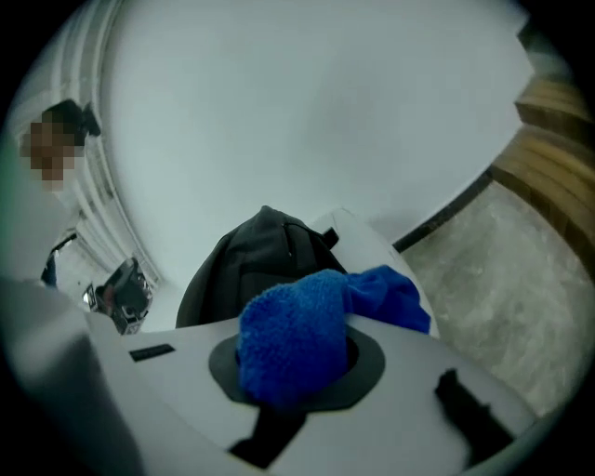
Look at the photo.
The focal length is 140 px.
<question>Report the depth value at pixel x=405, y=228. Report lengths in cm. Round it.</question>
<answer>around 60 centimeters</answer>
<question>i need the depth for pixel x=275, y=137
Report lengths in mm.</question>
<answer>around 458 millimeters</answer>
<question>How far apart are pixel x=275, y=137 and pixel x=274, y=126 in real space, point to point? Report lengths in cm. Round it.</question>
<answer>around 4 centimeters</answer>
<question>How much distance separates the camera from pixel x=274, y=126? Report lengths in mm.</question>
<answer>around 433 millimeters</answer>
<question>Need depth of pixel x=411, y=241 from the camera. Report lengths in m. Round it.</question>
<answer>around 0.66 meters</answer>
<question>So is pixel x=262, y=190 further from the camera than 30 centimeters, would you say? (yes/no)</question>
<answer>yes</answer>
